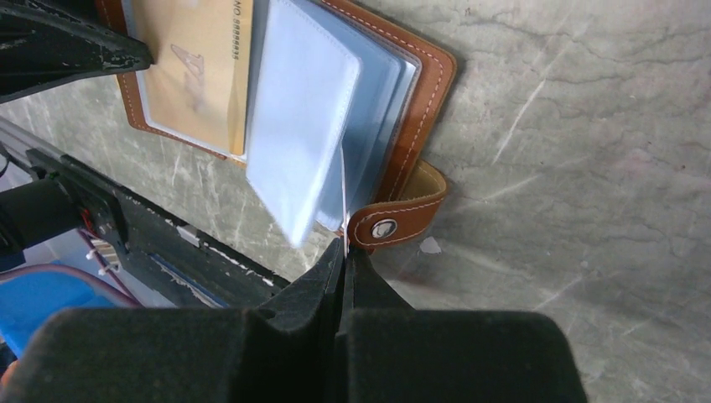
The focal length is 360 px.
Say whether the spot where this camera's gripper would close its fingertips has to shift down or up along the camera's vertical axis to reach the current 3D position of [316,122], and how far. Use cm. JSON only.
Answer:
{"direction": "up", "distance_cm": 4.8}

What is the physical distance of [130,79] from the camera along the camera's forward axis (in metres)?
0.183

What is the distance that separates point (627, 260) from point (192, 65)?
19.1 cm

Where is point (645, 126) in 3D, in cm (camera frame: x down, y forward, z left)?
(-2.0, 10.1, -7.9)

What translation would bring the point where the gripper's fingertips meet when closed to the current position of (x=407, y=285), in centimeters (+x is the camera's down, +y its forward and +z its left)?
(2.4, 3.1, -2.8)

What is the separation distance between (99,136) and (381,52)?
1.039 feet

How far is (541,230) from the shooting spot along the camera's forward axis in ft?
0.427

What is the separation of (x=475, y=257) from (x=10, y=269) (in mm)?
453

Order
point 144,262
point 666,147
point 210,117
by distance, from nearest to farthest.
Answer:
point 666,147, point 210,117, point 144,262

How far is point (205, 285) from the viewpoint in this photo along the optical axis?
324 mm

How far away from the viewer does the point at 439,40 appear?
0.122 metres

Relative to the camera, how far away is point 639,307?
4.80 inches

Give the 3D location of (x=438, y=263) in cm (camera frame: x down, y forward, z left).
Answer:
(2.8, 16.3, -3.4)

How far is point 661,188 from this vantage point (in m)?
0.105

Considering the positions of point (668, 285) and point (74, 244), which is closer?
point (668, 285)

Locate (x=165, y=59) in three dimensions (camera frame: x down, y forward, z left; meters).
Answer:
(-0.066, 0.170, 0.092)

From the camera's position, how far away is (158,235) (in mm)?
337

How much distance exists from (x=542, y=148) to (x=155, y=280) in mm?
401

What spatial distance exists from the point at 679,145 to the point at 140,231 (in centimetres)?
40.7

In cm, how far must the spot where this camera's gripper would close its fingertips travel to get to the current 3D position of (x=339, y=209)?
2.2

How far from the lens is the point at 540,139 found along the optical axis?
117mm

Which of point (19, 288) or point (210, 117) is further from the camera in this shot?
point (19, 288)

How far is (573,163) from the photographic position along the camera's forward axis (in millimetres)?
115

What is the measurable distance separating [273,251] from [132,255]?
0.252 meters

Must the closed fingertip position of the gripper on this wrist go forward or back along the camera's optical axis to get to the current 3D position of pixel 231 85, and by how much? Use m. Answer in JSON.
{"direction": "forward", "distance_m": 0.019}

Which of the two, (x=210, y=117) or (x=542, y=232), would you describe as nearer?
(x=542, y=232)

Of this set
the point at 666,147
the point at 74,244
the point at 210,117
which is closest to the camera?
the point at 666,147
